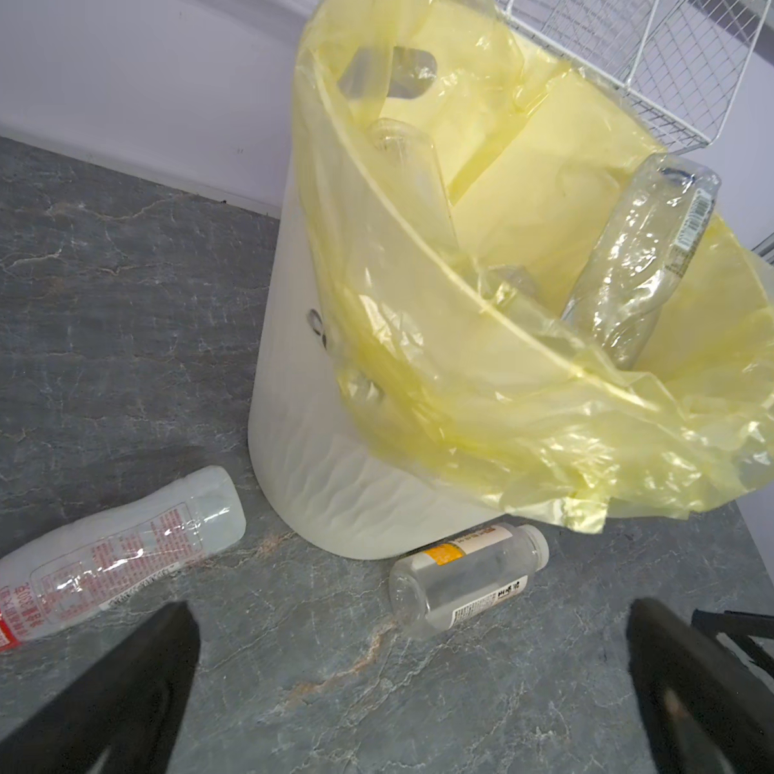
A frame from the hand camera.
1. The bin at (311, 469) - right of the hand or not? Write 1 for yes and 0 for no.
0
2. what's the forward distance to the bin at (311, 469) from the fingertips along the gripper's axis
In cm, please.
16.0
